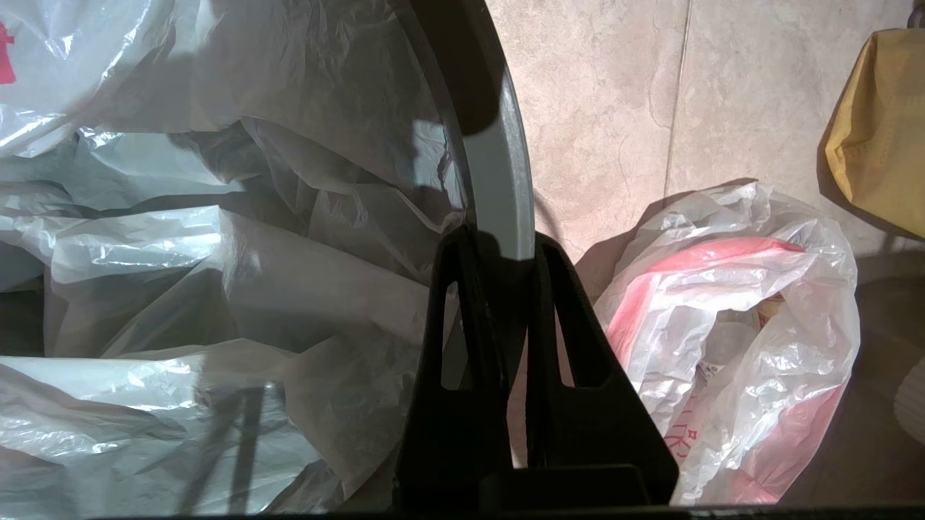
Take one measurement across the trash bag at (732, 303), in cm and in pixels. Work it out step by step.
True size: about 23.0 cm
Edges: (689, 196), (800, 472)
Apparent size = sqrt((800 - 689)^2 + (472 - 196)^2) = 297 px
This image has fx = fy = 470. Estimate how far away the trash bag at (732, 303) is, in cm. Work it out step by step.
Distance from the camera = focal length * true size / apparent size = 470 * 23.0 / 297 = 36.4 cm
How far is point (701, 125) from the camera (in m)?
0.408
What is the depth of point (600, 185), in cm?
41.1
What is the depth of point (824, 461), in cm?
60.1
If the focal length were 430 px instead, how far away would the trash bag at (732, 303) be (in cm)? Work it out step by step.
Distance from the camera = focal length * true size / apparent size = 430 * 23.0 / 297 = 33.3 cm
